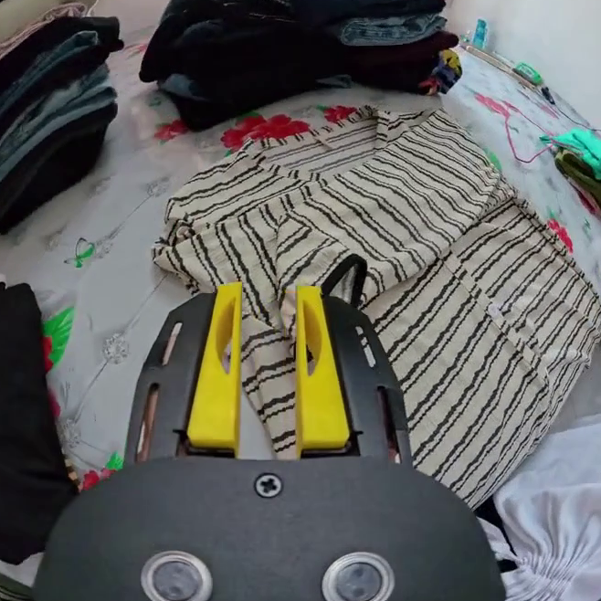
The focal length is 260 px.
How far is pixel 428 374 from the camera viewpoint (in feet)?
0.822

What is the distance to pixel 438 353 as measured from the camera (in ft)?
0.849

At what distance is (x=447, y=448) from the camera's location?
21.7 centimetres

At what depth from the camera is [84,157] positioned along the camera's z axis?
31.9 cm

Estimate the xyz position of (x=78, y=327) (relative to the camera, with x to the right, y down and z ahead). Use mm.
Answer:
(-277, 38, 244)

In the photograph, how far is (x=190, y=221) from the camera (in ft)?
0.895

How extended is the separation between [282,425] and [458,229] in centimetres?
31.4

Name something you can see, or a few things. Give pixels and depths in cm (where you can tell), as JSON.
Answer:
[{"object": "black cuff", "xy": [344, 277]}, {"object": "flowered bed", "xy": [107, 205], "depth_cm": 31.6}]

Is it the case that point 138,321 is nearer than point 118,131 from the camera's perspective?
Yes

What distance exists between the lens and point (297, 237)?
28.3cm

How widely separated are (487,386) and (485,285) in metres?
0.131

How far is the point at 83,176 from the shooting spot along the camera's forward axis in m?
0.341

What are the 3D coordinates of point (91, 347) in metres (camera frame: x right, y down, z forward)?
(-0.245, 0.060, 0.238)

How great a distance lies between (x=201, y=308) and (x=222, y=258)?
0.615ft

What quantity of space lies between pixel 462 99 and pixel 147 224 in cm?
87.7

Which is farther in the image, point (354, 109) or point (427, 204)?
point (354, 109)

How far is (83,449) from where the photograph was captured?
0.640 feet

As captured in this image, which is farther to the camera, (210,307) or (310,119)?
(310,119)
